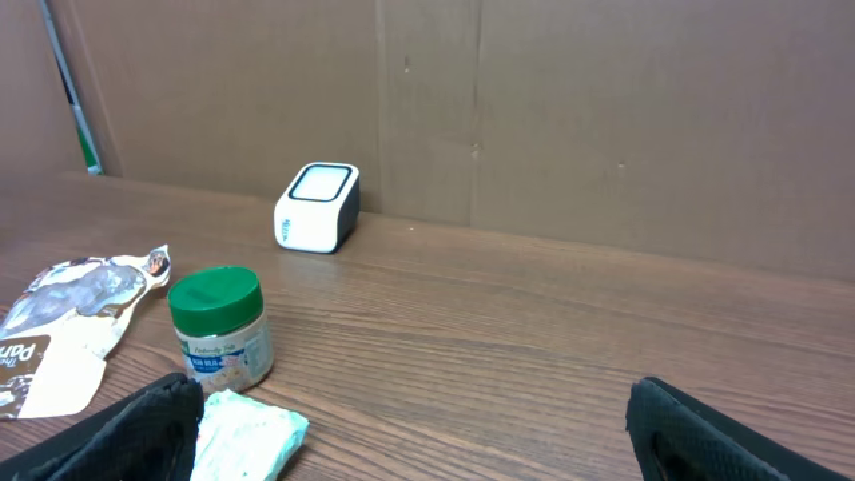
If the gripper needs to retreat from the jar, does it go left or right from the camera's viewpoint?
a: right b: left
a
Hooking the jar and towing it leftward across the picture would take it which way, toward the centre or away from the centre?
a: away from the centre b: toward the centre
a
If the photo were read like a map with north at the top, which of the jar or the green packet @ <250, 432> would be further south?
a: the green packet b: the jar
a
If the robot's rightward approach in the camera view was meant to end in line with the green packet @ <250, 432>, which error did it make, overshot or stopped short?
a: overshot b: stopped short
a
